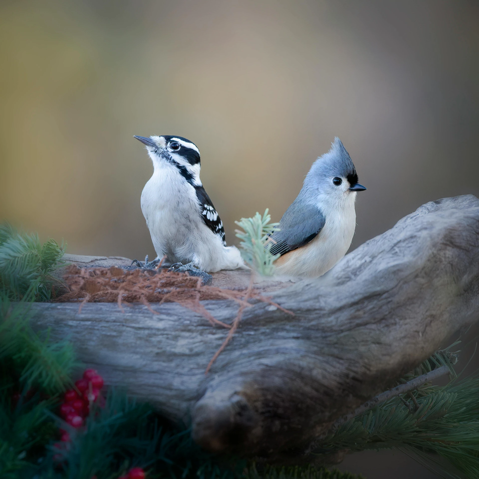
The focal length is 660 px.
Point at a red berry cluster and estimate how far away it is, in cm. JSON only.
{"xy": [80, 400], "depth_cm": 47.6}
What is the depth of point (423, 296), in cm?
51.7
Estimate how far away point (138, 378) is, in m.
0.497
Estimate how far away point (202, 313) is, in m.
0.524
